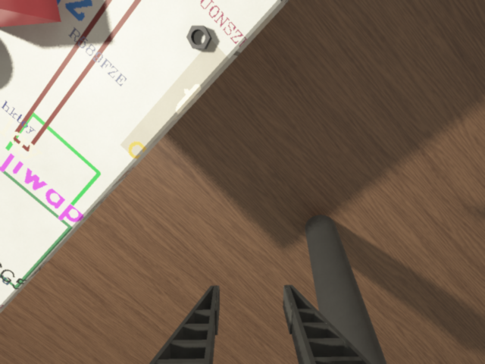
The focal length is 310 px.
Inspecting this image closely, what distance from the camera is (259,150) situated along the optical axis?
0.854m

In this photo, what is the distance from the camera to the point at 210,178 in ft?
2.945

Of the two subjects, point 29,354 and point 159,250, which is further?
point 29,354

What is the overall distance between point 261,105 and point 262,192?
245mm

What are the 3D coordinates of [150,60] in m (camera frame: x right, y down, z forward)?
(-0.060, -0.080, 0.202)

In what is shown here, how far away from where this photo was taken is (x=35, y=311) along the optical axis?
1.159m

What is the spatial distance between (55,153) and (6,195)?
62 mm

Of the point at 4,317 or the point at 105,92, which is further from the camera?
the point at 4,317

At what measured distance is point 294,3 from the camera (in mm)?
723

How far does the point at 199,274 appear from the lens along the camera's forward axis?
1022 mm

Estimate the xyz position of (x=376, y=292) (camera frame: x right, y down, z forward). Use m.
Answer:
(0.423, 0.351, 0.975)

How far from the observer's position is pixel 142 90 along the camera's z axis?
0.209 metres

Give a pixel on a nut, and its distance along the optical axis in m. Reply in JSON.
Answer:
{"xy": [192, 34], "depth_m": 0.189}

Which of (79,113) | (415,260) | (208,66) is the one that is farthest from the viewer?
(415,260)

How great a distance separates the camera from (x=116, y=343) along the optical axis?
117.3 cm

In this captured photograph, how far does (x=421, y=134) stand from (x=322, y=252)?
402mm

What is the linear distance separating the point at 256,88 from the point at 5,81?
0.638 m

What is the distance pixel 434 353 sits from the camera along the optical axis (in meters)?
1.034
